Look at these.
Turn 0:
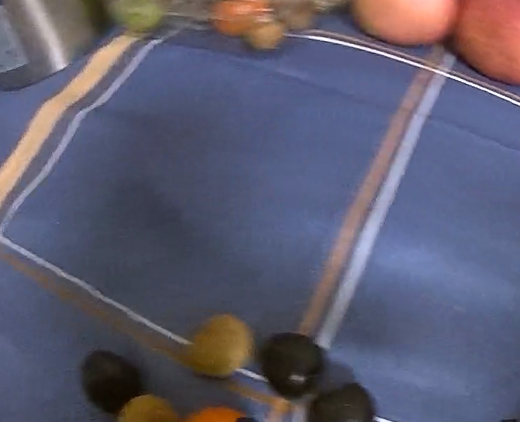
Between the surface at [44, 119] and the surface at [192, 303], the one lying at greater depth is the surface at [44, 119].
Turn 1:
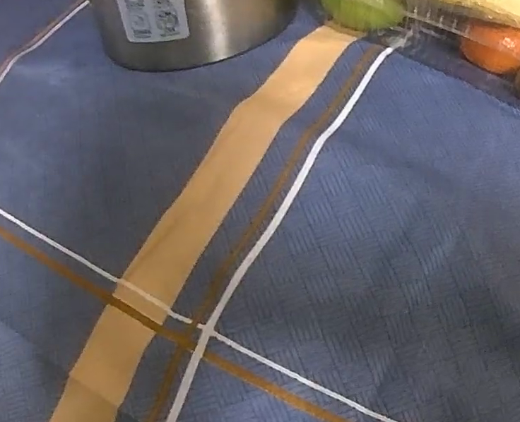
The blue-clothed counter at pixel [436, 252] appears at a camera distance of 158 millimeters.
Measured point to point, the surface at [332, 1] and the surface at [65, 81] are 158 millimeters apart.
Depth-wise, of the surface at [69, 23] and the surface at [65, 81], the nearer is the surface at [65, 81].
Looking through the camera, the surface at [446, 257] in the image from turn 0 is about 189 millimeters away.
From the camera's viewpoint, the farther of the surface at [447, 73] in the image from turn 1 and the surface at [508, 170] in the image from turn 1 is the surface at [447, 73] in the image from turn 1.
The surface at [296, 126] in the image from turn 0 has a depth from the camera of 242 millimeters.
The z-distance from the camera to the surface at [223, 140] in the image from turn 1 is 197 millimeters.
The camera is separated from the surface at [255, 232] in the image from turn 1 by 170 millimeters.
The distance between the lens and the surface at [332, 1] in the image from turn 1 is 223 millimeters.
